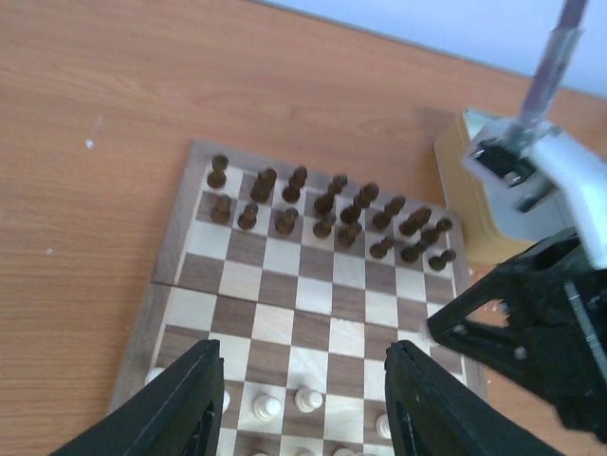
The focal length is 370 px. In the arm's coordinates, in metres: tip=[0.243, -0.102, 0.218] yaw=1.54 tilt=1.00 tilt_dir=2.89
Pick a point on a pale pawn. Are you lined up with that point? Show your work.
Pale pawn: at (308, 399)
Where the gripper would land, going straight down: (213, 416)
Gap right in the image ≈ 0.063 m
Gap up in the image ≈ 0.011 m
Image right, in the arm's axes = (cos(yaw), sin(yaw)) = (cos(1.54), sin(1.54)) = (0.031, 1.000)
Image up, in the arm's axes = (-sin(yaw), cos(yaw)) = (-1.000, 0.031)
Move = gap right · image right + gap up · image up = 0.063 · (0.031, 1.000) + 0.011 · (-1.000, 0.031) = (-0.009, 0.063) m
Goal = tip + move = (0.243, -0.102) + (-0.009, 0.063) = (0.234, -0.039) m
Distance to move = √((-0.009)² + 0.063²) = 0.064 m
Lined up (within 0.02 m)? 0.064 ≥ 0.02, so no
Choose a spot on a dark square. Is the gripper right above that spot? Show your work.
Dark square: at (346, 370)
Where the gripper would land, going straight down: (213, 416)
Gap right in the image ≈ 0.095 m
Gap up in the image ≈ 0.033 m
Image right, in the arm's axes = (cos(yaw), sin(yaw)) = (cos(1.54), sin(1.54)) = (0.031, 1.000)
Image up, in the arm's axes = (-sin(yaw), cos(yaw)) = (-1.000, 0.031)
Move = gap right · image right + gap up · image up = 0.095 · (0.031, 1.000) + 0.033 · (-1.000, 0.031) = (-0.030, 0.096) m
Goal = tip + move = (0.243, -0.102) + (-0.030, 0.096) = (0.213, -0.006) m
Distance to move = √((-0.030)² + 0.096²) = 0.101 m
Lined up (within 0.02 m)? 0.101 ≥ 0.02, so no
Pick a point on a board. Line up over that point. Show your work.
Board: at (304, 311)
Where the gripper would land, going straight down: (213, 416)
Gap right in the image ≈ 0.061 m
Gap up in the image ≈ 0.076 m
Image right, in the arm's axes = (cos(yaw), sin(yaw)) = (cos(1.54), sin(1.54)) = (0.031, 1.000)
Image up, in the arm's axes = (-sin(yaw), cos(yaw)) = (-1.000, 0.031)
Move = gap right · image right + gap up · image up = 0.061 · (0.031, 1.000) + 0.076 · (-1.000, 0.031) = (-0.074, 0.063) m
Goal = tip + move = (0.243, -0.102) + (-0.074, 0.063) = (0.169, -0.039) m
Distance to move = √((-0.074)² + 0.063²) = 0.097 m
Lined up before the move (within 0.02 m)? 0.097 ≥ 0.02, so no
